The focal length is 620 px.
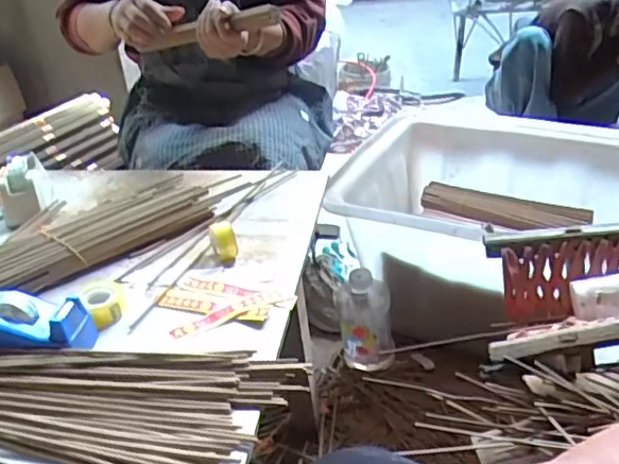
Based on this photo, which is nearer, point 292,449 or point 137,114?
point 292,449

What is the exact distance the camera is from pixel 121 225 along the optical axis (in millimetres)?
698

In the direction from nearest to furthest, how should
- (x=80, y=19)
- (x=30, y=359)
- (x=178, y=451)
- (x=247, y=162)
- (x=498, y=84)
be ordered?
(x=178, y=451) → (x=30, y=359) → (x=247, y=162) → (x=80, y=19) → (x=498, y=84)

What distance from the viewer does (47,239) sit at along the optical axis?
660mm

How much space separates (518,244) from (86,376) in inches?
21.49

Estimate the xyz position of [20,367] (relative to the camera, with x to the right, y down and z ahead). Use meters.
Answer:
(-0.243, 0.114, 0.515)

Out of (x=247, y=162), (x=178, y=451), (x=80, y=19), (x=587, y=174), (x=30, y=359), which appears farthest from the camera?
(x=587, y=174)

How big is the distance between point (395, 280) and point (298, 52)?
16.73 inches

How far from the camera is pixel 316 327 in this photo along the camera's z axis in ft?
3.916

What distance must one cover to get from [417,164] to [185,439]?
92.9 cm

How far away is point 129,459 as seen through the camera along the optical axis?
45.0cm

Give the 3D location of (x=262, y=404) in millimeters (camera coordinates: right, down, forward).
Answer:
(-37, 137, 493)

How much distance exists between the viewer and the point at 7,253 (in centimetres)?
64.2

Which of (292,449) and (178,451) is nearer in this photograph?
(178,451)

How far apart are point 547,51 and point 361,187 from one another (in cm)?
80.9

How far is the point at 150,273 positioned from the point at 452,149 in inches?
30.30

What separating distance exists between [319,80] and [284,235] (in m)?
1.299

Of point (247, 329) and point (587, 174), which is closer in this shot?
point (247, 329)

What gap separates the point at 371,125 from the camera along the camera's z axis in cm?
197.2

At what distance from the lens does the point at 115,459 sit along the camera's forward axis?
451mm

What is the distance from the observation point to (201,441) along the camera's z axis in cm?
45.8

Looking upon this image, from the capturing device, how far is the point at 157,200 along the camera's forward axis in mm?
725

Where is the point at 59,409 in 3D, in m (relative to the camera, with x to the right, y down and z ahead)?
(-0.198, 0.141, 0.488)
